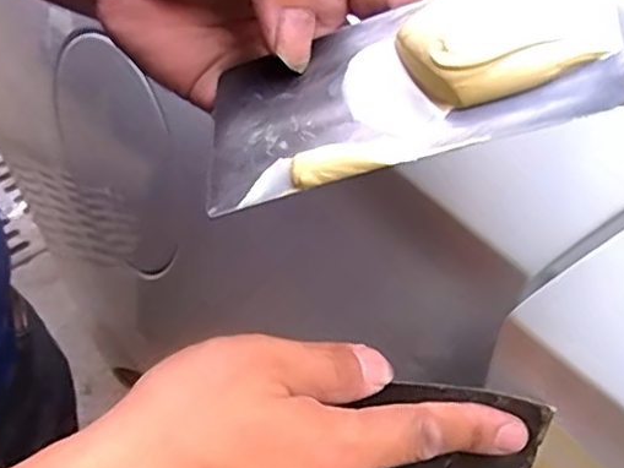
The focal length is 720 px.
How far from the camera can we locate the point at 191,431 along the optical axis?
0.760ft

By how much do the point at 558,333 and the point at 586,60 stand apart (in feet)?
0.323

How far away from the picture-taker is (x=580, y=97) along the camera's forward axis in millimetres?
203

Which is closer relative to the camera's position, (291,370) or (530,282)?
(291,370)

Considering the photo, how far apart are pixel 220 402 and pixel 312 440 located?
3.4 centimetres

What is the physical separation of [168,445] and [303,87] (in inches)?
5.00

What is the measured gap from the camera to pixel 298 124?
0.773 ft

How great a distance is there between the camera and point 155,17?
27.1cm

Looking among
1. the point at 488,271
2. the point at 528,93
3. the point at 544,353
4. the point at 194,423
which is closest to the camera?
the point at 528,93

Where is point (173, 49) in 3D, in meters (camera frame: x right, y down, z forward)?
(-0.051, -0.068, 0.271)

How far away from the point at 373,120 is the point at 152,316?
460 mm

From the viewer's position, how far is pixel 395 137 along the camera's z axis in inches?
8.54

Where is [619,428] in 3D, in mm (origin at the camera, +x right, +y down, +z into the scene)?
(109, 69, 249)

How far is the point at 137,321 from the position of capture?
2.124 feet

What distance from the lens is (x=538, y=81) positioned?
21.0cm

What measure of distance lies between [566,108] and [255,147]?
97mm

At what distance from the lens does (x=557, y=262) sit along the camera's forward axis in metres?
0.279

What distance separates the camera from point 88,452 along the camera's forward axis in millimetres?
224

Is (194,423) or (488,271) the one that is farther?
(488,271)

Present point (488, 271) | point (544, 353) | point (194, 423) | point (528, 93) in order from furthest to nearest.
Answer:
point (488, 271) → point (544, 353) → point (194, 423) → point (528, 93)

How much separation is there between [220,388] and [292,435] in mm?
29

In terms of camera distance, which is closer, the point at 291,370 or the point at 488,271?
the point at 291,370

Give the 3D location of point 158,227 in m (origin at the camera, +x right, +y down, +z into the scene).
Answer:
(-0.136, -0.005, 0.643)
